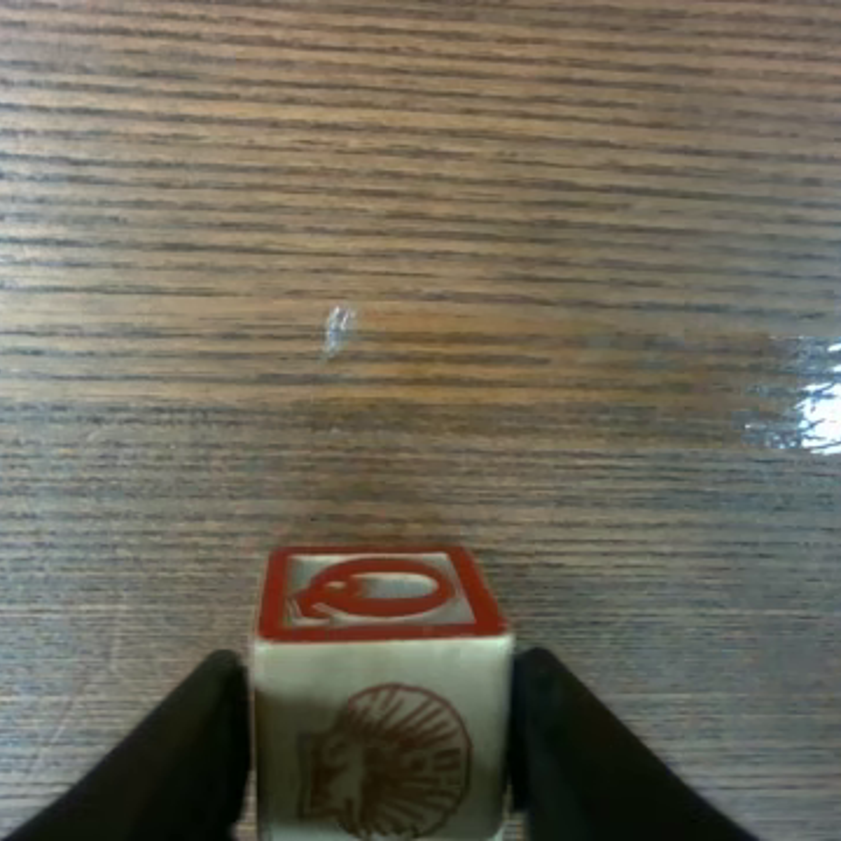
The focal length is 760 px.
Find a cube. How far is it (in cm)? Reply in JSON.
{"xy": [381, 631], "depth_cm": 8.5}
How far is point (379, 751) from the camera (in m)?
0.085
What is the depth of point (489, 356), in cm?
10.9
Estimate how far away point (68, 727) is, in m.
0.115
